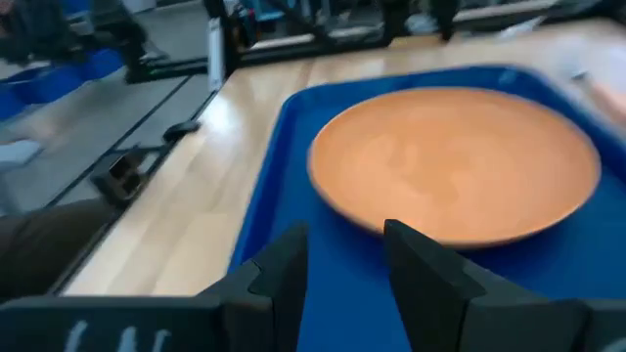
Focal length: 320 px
how far r the fingers from the plate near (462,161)
Report lengths in mm. Answer in JSON. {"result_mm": 242}
